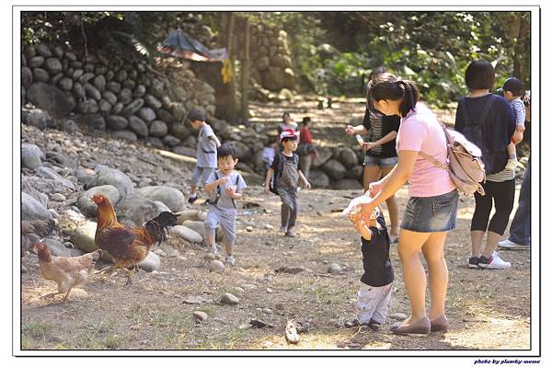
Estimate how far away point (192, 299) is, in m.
5.918
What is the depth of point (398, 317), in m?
5.512
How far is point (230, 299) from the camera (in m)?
5.855
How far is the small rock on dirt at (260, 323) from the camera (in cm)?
528.9
